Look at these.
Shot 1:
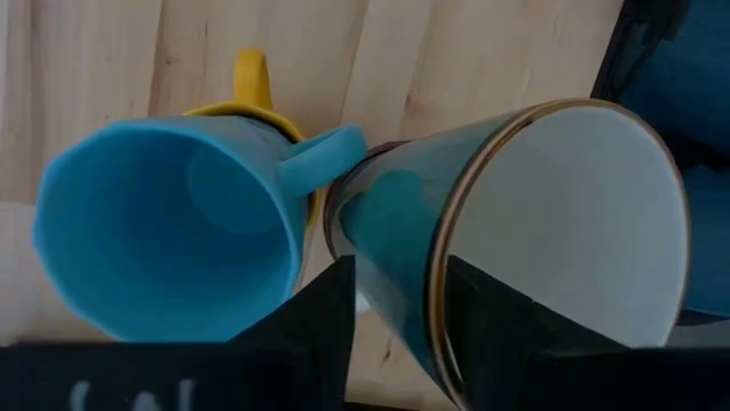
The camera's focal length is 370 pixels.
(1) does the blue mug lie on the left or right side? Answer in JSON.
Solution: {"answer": "left"}
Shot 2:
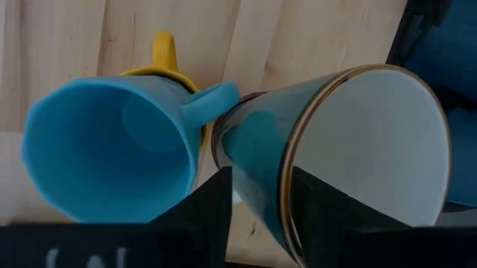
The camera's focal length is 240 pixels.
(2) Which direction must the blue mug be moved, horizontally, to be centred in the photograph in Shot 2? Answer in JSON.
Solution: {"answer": "right"}
